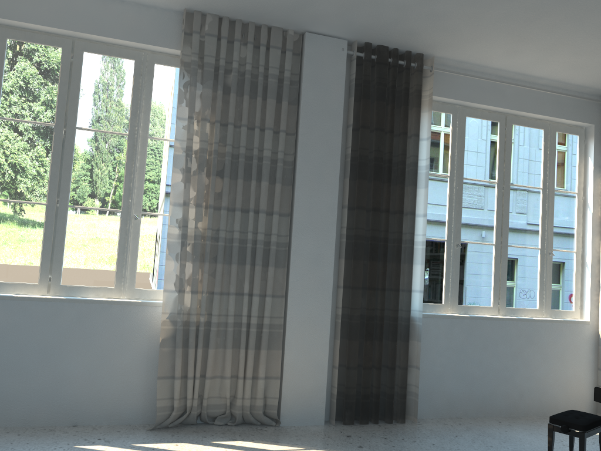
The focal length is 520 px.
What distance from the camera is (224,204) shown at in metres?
4.10

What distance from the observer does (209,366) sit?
13.1 feet

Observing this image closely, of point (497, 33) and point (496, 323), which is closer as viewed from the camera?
point (497, 33)

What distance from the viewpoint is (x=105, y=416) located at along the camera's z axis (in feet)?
12.7

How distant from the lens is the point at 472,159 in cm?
501

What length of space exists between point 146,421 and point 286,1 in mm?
3330

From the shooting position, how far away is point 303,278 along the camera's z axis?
4225 millimetres

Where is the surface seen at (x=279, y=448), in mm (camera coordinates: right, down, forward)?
(-144, 1496, 3601)

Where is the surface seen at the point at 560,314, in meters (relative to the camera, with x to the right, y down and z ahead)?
(2.60, 0.82, 5.21)

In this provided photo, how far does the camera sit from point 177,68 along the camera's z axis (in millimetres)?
4243

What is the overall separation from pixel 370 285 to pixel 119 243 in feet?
6.74

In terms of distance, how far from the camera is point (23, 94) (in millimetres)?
3902

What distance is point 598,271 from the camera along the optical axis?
5.25 meters

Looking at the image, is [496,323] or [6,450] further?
[496,323]

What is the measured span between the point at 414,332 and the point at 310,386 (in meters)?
1.06

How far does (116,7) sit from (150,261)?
1983mm

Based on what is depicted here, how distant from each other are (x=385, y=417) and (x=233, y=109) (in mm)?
2847

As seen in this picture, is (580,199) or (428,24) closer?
(428,24)

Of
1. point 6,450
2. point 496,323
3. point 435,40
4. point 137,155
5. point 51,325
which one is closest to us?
point 6,450

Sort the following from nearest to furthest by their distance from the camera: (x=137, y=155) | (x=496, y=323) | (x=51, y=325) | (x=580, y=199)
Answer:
(x=51, y=325)
(x=137, y=155)
(x=496, y=323)
(x=580, y=199)

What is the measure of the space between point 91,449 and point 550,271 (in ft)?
14.4

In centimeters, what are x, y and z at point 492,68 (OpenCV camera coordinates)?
(179, -153, 487)

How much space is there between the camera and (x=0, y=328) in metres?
3.69
